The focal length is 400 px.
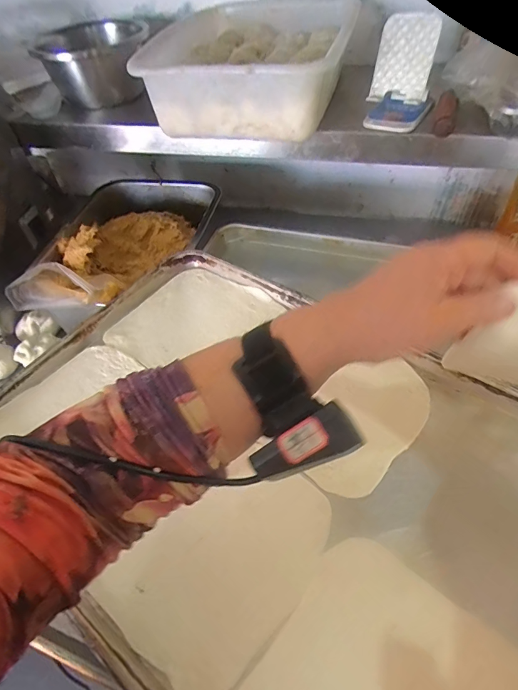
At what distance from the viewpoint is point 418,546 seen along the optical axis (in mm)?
345

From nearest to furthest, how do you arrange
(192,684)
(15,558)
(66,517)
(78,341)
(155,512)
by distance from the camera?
(15,558) < (66,517) < (155,512) < (192,684) < (78,341)

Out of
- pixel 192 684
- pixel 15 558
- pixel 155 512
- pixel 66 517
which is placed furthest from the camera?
pixel 192 684

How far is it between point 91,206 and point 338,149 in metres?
0.48

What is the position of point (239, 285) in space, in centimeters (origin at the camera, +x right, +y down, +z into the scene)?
(-2.9, -8.5, 57.7)

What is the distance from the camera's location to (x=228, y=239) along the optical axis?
692 millimetres

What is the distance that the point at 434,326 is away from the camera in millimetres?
251

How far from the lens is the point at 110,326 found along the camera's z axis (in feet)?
1.81

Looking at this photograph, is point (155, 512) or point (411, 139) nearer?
point (155, 512)

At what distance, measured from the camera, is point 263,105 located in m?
0.51

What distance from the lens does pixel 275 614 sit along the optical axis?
0.32 m

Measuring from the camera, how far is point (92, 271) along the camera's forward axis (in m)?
0.68

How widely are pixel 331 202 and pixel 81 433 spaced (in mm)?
900

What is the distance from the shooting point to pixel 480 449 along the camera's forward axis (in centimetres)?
39.8

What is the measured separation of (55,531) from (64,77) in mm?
819

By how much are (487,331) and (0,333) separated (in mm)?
770

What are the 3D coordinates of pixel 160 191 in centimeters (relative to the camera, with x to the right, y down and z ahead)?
(-20.0, -31.0, 81.6)

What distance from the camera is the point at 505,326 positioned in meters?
0.26

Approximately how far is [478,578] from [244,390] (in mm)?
260

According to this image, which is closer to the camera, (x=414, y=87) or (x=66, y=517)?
(x=66, y=517)

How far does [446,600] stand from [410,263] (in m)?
0.27

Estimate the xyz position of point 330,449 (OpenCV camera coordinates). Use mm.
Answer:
(44, 65, 249)

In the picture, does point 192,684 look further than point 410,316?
Yes
